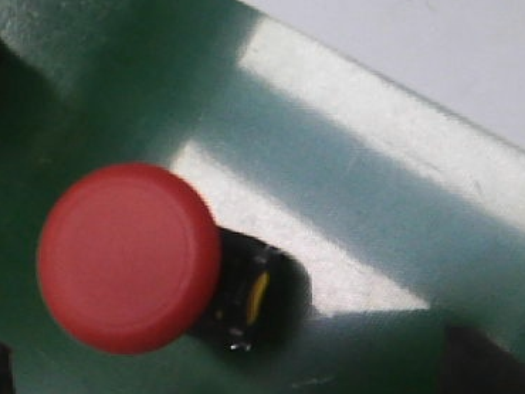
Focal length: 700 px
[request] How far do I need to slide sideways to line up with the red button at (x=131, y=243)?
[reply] 2.0 centimetres to the left.
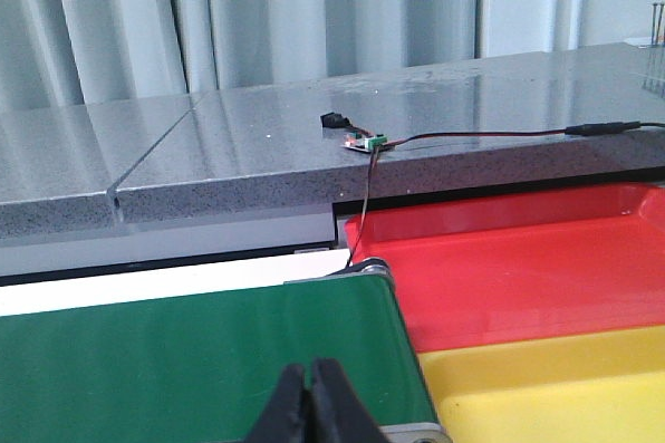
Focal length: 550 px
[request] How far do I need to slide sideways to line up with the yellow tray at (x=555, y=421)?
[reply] 15.0 centimetres to the right.
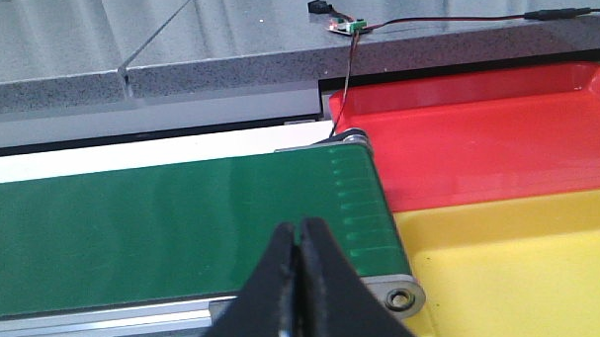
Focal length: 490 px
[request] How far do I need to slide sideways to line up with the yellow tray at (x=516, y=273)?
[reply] 15.0 centimetres to the right.
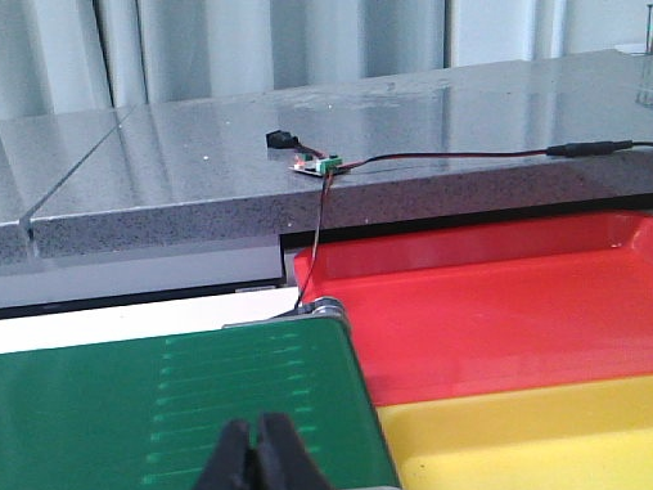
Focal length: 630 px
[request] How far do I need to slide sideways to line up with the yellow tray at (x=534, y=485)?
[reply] 14.8 centimetres to the right.
